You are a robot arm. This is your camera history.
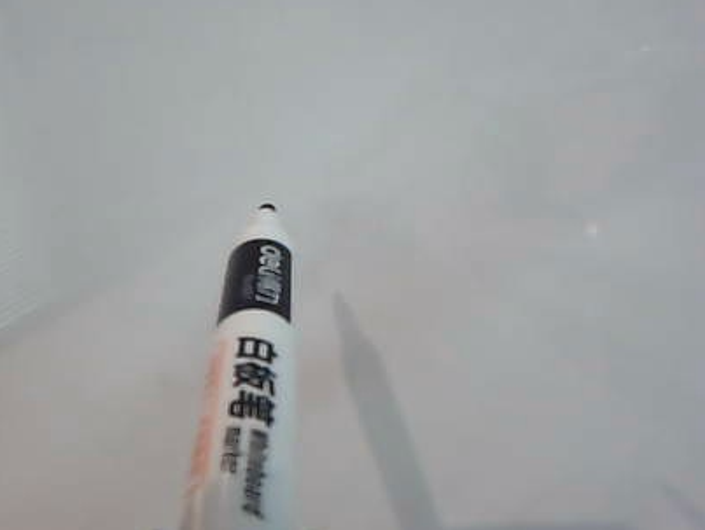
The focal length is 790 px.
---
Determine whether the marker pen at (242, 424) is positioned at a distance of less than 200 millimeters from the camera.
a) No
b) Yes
b)

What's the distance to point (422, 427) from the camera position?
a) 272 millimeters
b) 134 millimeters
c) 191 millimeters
a)

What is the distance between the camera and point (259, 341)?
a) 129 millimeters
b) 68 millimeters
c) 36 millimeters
a)

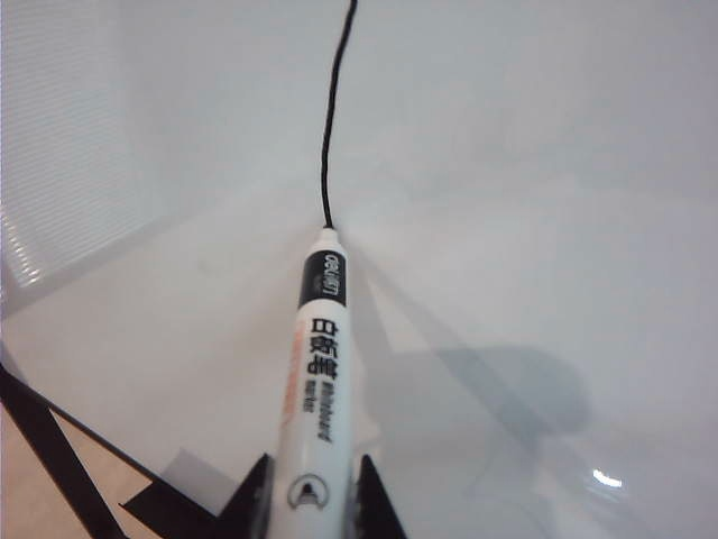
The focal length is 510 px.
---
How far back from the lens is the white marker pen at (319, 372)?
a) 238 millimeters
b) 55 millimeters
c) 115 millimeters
c)

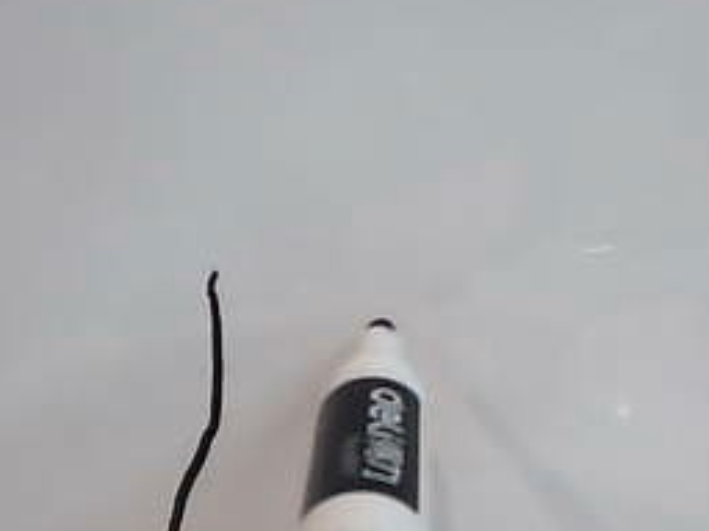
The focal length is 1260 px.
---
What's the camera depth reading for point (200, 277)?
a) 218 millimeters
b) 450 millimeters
a)

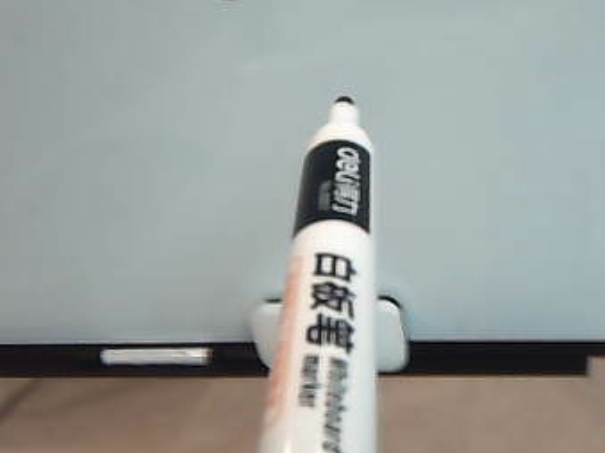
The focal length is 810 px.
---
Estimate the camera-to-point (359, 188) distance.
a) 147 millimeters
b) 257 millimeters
a)

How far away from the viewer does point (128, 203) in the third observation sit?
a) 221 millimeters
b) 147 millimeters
a)

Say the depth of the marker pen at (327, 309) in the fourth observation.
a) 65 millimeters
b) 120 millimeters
b)

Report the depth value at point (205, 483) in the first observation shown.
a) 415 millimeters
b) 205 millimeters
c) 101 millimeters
c)

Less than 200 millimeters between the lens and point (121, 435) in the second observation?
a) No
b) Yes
a)

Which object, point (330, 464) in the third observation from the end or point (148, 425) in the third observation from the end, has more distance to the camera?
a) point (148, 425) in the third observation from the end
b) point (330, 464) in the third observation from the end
a)

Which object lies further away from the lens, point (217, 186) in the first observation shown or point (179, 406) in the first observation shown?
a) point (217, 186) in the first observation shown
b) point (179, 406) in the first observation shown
b)

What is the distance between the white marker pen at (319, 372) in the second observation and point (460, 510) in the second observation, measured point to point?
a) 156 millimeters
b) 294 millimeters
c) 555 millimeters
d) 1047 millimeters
a)

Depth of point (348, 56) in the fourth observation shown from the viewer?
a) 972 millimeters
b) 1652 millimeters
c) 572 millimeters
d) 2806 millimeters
c)

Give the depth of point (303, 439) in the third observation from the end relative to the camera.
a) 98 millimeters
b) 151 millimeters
a)

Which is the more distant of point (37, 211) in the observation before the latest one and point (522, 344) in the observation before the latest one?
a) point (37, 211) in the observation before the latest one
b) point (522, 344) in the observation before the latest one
a)

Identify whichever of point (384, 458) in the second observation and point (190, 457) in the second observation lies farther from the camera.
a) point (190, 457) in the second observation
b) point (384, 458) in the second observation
a)

